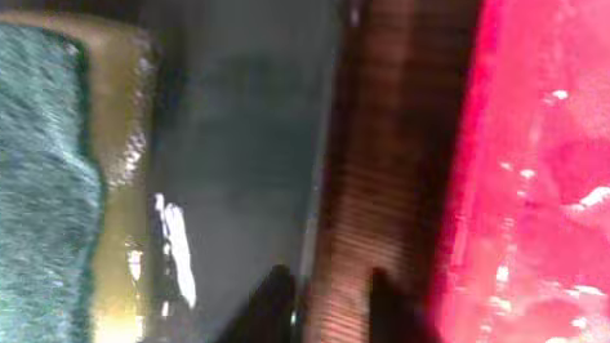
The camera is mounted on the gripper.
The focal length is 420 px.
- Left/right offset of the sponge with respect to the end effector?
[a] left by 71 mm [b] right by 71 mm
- [a]
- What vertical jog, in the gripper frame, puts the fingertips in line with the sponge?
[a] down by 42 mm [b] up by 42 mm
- [b]
